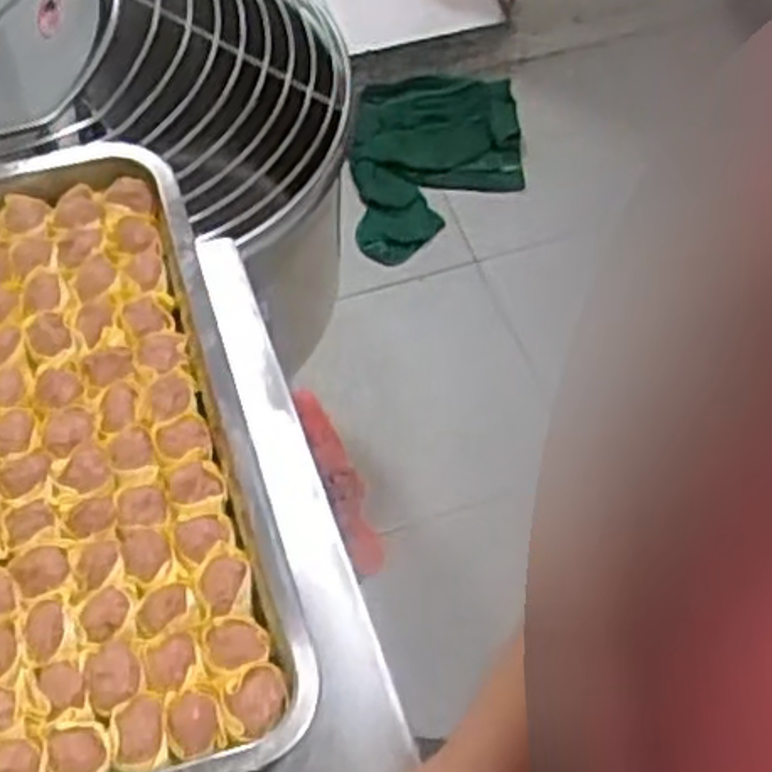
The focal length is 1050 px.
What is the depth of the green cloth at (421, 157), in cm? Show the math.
Opposite edges: (403, 80), (403, 263)
Real size ~ 30.7 cm
Apparent size = 263 - 80 = 183 px
Distance = focal length * real size / apparent size = 1050 * 30.7 / 183 = 176.1 cm
